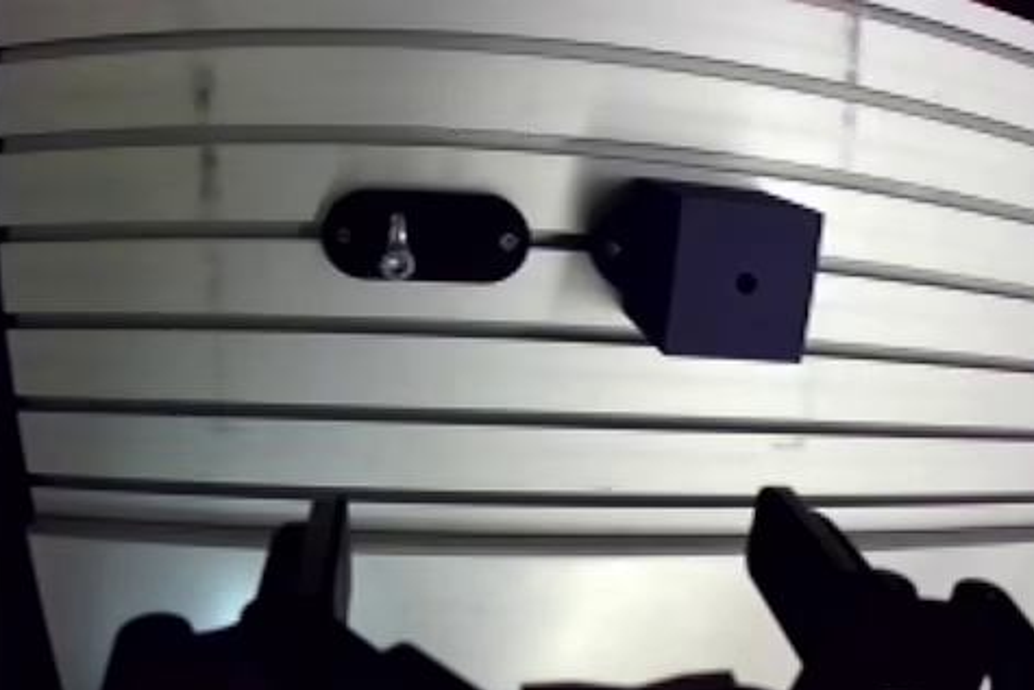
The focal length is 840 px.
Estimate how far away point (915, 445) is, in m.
0.470
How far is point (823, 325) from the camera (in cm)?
44.0
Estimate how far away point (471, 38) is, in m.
0.388
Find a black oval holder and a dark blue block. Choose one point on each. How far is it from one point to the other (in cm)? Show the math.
Black oval holder: pixel (425, 236), depth ≈ 40.6 cm
Dark blue block: pixel (712, 273), depth ≈ 35.7 cm
Offset across the image ≈ 13.2 cm
Depth offset = 40.6 − 35.7 = 4.9 cm
Straight-line distance = √(offset across the image² + depth offset²) = √(13.2² + 4.9²) = 14.1 cm
